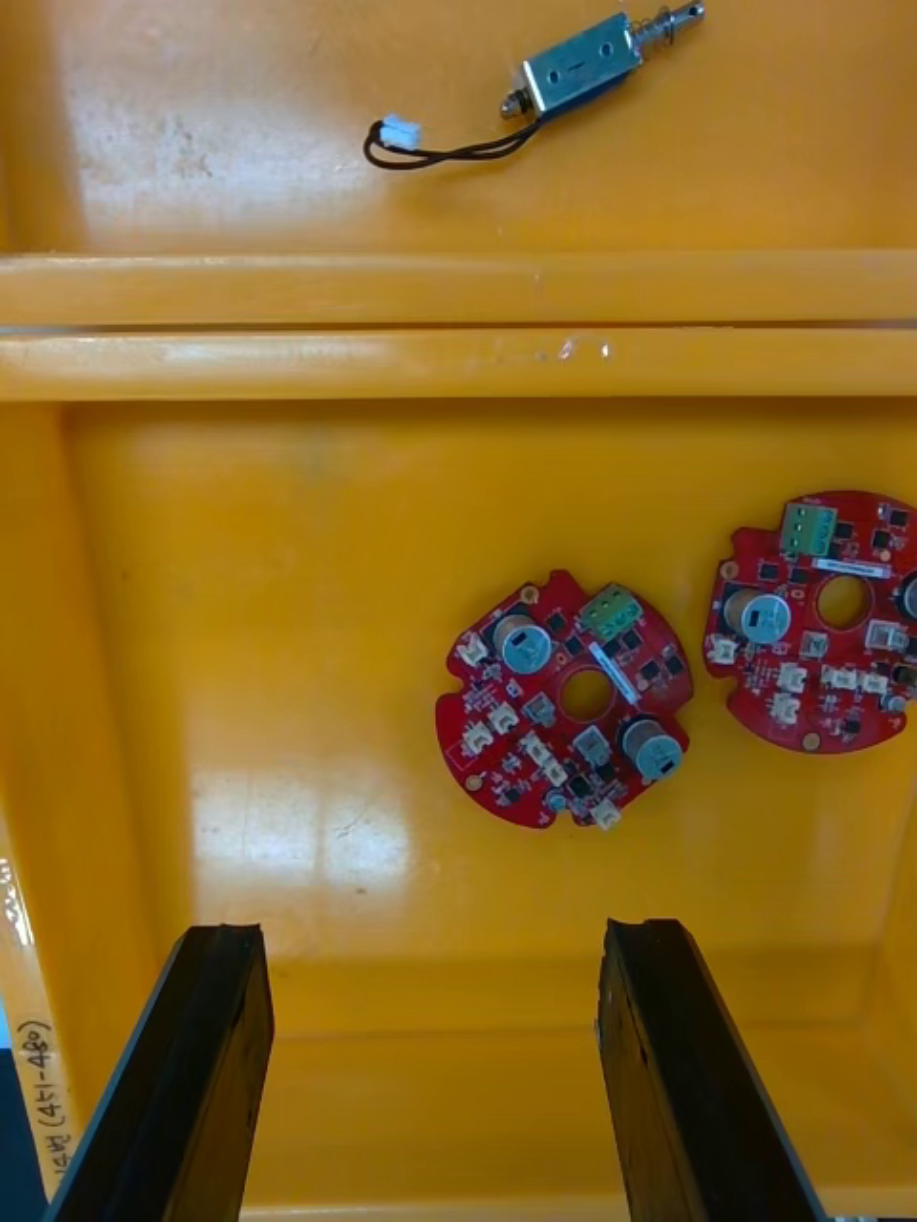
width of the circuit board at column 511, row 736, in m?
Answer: I'd say 0.092 m.
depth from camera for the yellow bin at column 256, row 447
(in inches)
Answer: The depth is 9.4 in.
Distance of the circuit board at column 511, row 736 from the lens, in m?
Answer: Looks like 0.258 m.
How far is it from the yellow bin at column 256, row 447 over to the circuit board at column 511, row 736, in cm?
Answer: That's roughly 12.8 cm.
